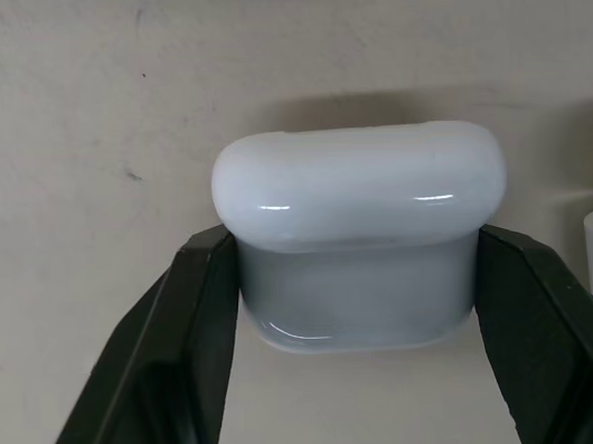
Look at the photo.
- Can you estimate how far point column 364, row 213 is from the small glossy white case at column 359, row 237? Measure in inches. Number only.
= 0.2
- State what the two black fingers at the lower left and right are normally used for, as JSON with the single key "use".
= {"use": "gripping and holding objects"}
- Give me the depth of the small glossy white case at column 359, row 237. Measure in inches. Number only.
= 3.0
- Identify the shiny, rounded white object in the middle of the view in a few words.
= A small case, probably for earbuds
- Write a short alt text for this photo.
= Glossy white case between black gripper fingers
- Estimate the distance between the camera and point column 336, row 330. Measure in inches. Number only.
= 3.6
